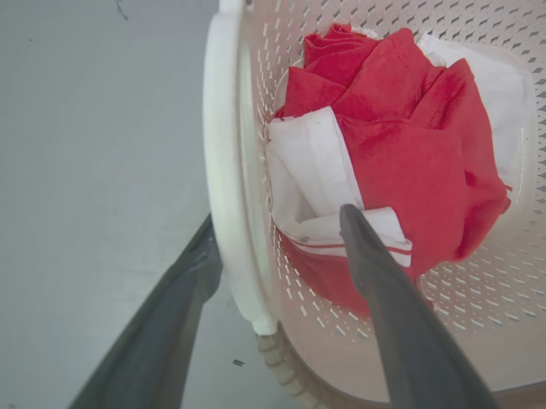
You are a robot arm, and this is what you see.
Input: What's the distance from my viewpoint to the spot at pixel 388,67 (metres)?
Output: Its depth is about 0.188 m.
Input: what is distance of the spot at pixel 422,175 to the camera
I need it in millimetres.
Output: Close to 163 mm.
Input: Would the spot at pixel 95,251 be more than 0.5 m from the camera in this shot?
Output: no
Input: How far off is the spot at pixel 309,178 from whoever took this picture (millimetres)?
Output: About 185 mm.
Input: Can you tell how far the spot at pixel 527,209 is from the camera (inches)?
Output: Roughly 10.0 in from the viewpoint.
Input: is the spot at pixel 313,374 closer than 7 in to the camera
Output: yes
